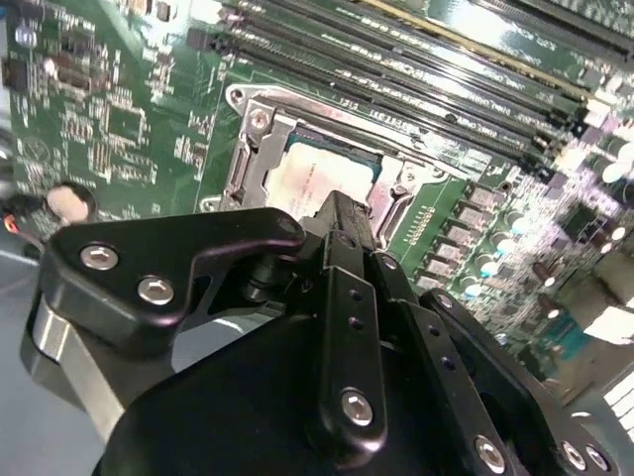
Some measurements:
Query: Compared to the point at (353, 358), how much farther from the lens is the point at (115, 154) (centimeters)? Answer in a sentence.
Result: That's about 11.2 cm.
Query: Depth-wise, the point at (597, 264) or the point at (121, 314): which comes first? Answer in a sentence.
Result: The point at (121, 314) is nearer the lens.
Query: Can you tell how far the point at (603, 85) is from the camera (centimeters)? Answer in a sentence.
Result: The depth is 15.5 cm.
Query: What's the distance between the point at (597, 264) and the point at (310, 286) (centimeters)? Tell me briefly.
Result: Approximately 17.0 cm.
Query: What's the front-to-back distance from the point at (377, 393) to the point at (310, 286), relative to the camera (centimeters)? Answer in a sentence.
Result: The point at (310, 286) sits 4.0 cm further back.
Query: Roughly how far is the point at (353, 358) from the point at (115, 154) in the actual scene (centimeters)? Tell me briefly.
Result: About 16.3 cm.
